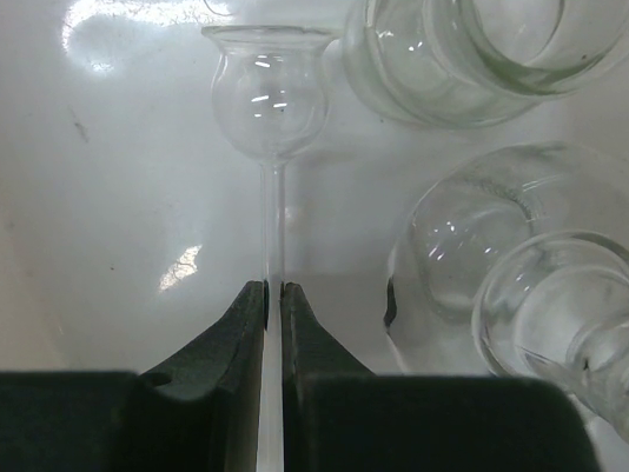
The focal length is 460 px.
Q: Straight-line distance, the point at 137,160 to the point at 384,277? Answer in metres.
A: 0.094m
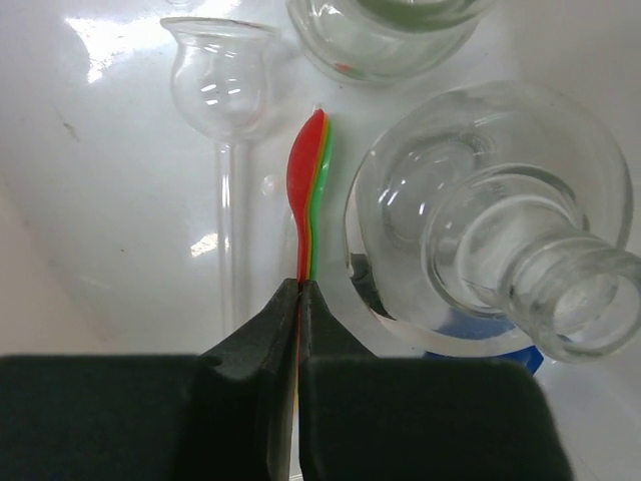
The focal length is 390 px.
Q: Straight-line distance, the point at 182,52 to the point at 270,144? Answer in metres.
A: 0.043m
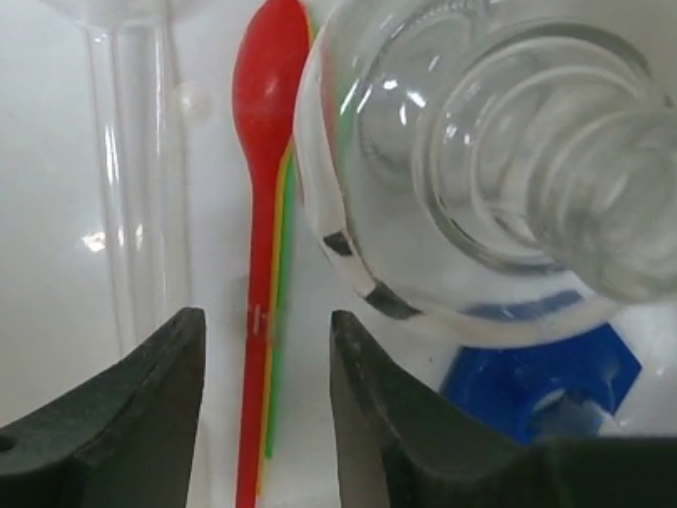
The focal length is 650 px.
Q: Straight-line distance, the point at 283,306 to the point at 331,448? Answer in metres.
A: 0.048m
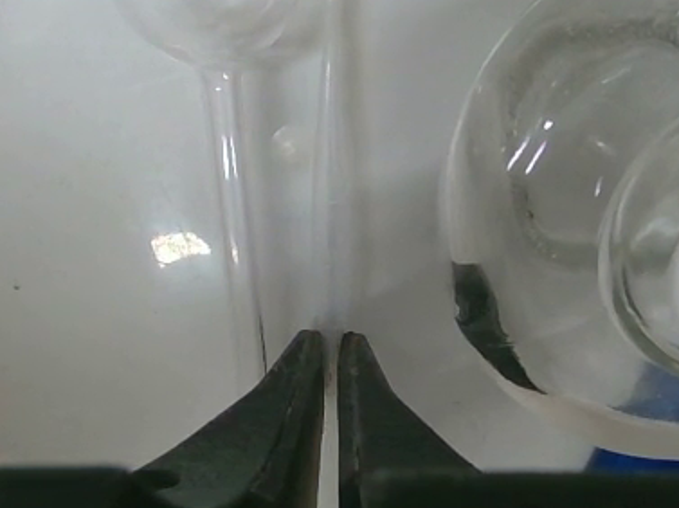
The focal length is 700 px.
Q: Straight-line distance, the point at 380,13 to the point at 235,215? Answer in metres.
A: 0.049m
